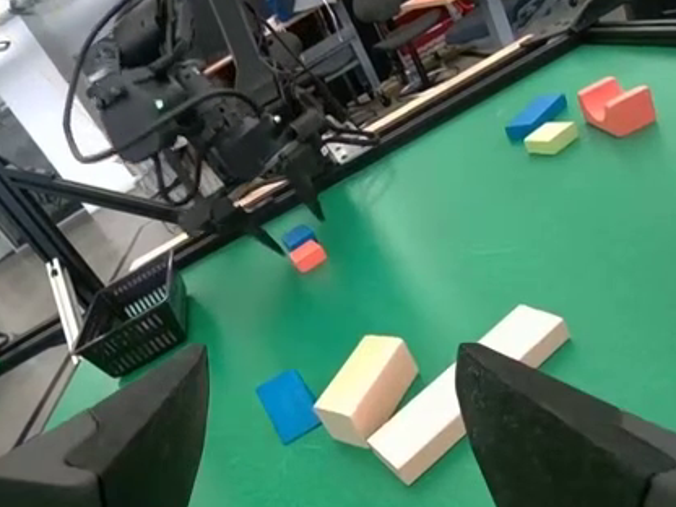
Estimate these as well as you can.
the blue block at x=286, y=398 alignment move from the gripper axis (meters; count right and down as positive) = [-0.007, 0.141]
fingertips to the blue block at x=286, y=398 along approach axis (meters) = 0.194
